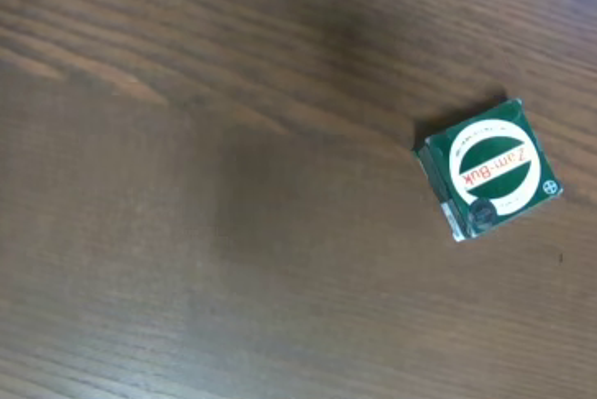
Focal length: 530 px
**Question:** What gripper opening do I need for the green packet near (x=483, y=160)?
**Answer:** 2.6 in

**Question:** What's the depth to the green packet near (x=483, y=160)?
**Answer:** 12.0 in

